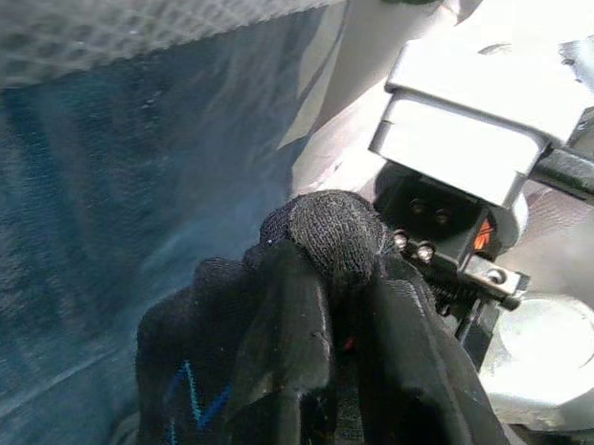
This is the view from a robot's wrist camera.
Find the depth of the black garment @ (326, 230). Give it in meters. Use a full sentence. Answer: The distance between the lens and the black garment @ (326, 230) is 0.085 m.
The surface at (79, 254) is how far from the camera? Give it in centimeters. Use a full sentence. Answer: The z-distance from the camera to the surface at (79, 254) is 17.4 cm.
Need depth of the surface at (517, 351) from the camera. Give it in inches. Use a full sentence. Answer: From the lens, the surface at (517, 351) is about 8.7 in away.
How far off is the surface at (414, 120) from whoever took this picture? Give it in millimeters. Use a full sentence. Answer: The range from the camera to the surface at (414, 120) is 98 mm.
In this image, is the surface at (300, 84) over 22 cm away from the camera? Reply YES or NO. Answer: YES
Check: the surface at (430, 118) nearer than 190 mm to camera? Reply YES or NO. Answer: YES
